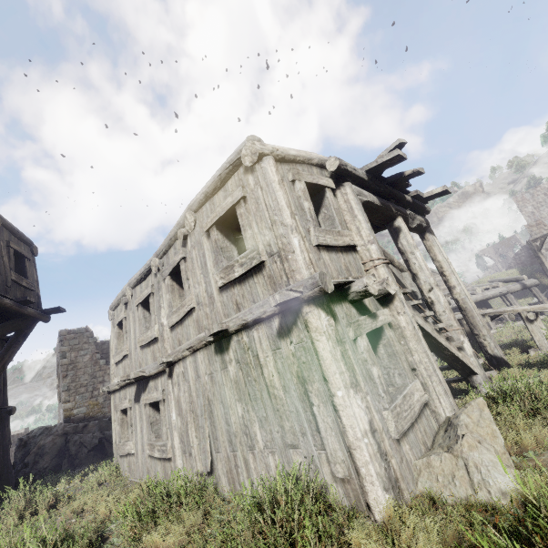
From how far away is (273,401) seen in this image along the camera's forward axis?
4.30 metres

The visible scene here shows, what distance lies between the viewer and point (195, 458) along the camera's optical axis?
5.68 metres

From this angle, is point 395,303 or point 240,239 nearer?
point 395,303

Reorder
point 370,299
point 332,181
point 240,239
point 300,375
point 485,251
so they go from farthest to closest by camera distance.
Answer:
point 485,251 > point 240,239 > point 332,181 > point 370,299 > point 300,375

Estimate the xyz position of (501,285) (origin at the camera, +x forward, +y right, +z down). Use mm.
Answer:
(19913, 15221, 728)

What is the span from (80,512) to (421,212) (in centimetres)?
1174

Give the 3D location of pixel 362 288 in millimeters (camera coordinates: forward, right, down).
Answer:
(4387, 1322, 203)

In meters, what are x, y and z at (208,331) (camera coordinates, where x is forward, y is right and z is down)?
(5.09, -1.16, 1.00)

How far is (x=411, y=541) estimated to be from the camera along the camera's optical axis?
258 cm

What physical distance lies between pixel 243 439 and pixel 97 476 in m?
7.72

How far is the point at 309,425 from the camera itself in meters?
3.90

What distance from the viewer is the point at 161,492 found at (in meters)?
5.07

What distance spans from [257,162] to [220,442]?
194 inches

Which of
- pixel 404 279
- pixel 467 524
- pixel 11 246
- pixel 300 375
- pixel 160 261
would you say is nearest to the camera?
pixel 467 524

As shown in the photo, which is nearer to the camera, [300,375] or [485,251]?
[300,375]

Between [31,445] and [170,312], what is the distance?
44.5 ft

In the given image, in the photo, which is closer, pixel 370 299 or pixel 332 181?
pixel 370 299

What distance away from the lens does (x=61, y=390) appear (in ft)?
64.0

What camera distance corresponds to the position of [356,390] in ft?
11.8

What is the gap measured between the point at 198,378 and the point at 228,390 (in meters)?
0.98

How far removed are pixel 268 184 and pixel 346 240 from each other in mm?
1806

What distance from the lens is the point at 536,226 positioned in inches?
1008

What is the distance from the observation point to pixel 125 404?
28.7ft
